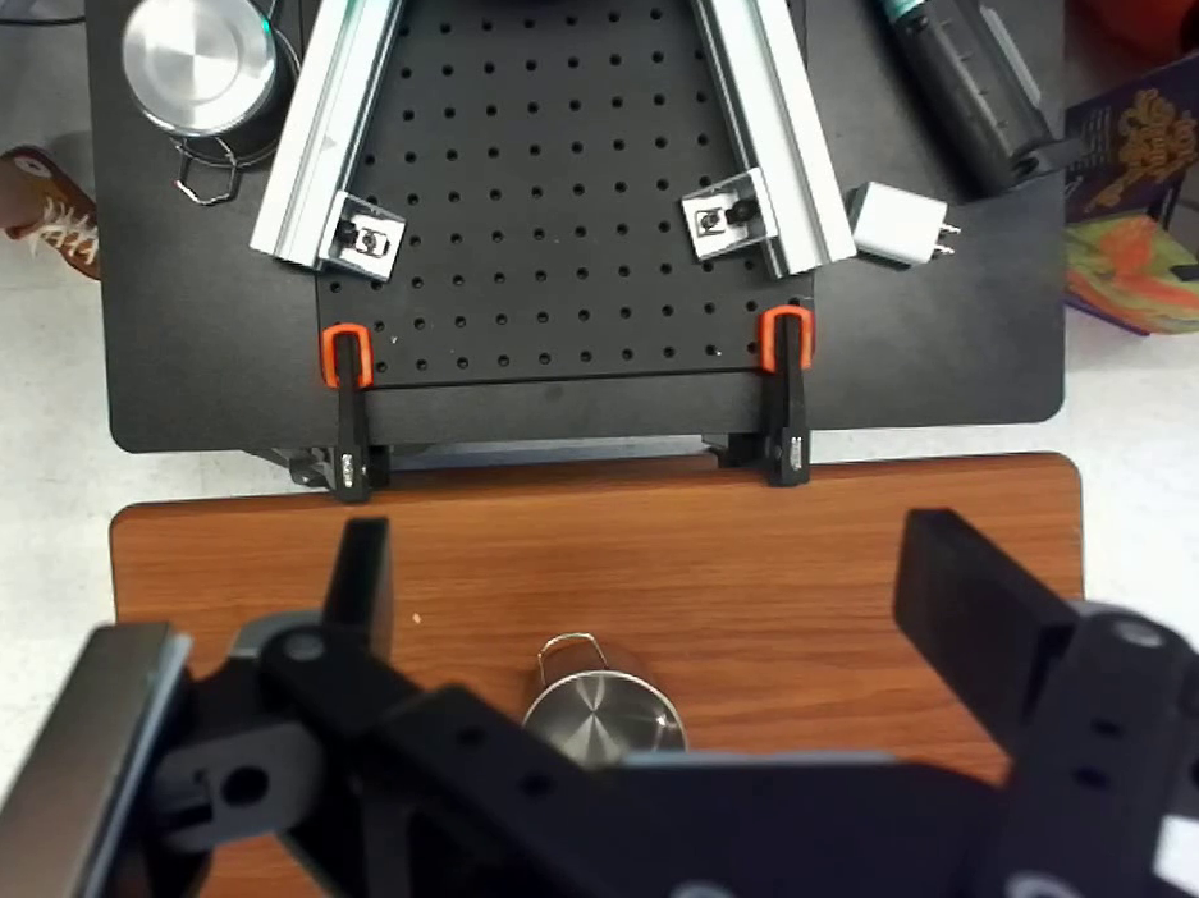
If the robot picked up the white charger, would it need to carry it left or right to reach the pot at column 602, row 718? left
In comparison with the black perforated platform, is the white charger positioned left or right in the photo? right
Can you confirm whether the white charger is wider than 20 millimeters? Yes.
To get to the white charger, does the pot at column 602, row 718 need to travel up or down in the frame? up
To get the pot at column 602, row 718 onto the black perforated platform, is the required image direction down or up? up
